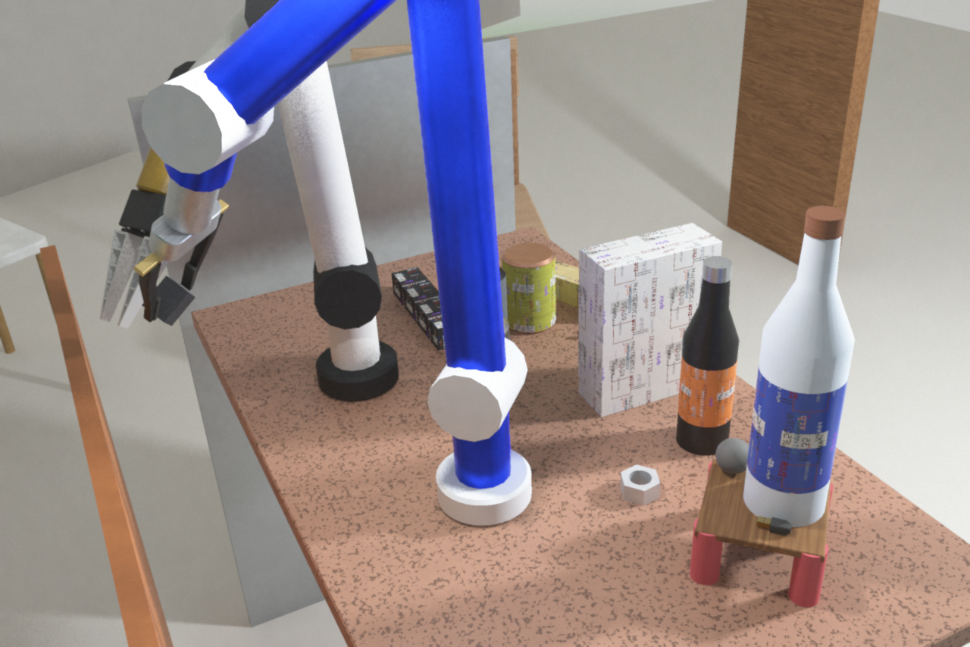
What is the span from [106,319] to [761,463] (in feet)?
2.58

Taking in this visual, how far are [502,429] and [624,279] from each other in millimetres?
233

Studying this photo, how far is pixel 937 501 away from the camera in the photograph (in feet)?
6.92

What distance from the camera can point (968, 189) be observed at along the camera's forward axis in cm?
358.3

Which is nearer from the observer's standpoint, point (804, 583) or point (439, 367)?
point (804, 583)

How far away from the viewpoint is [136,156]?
14.125ft

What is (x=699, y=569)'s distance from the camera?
91.5cm

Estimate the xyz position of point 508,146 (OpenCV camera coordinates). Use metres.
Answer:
(0.041, -0.308, 1.666)

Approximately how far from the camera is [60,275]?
123.8cm

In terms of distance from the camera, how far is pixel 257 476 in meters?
1.73

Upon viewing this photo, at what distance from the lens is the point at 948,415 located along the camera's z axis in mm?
2378

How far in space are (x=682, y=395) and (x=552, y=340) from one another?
0.940 ft

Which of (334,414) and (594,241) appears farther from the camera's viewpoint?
(594,241)

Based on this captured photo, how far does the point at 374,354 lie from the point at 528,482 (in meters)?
0.31

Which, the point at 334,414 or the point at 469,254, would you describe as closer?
the point at 469,254

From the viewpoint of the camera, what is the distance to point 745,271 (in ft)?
10.14

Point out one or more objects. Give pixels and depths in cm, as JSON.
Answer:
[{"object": "nut", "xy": [639, 485], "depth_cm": 102.2}, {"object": "box", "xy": [638, 314], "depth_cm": 111.4}]

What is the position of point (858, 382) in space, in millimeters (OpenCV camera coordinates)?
(982, 156, 2518)
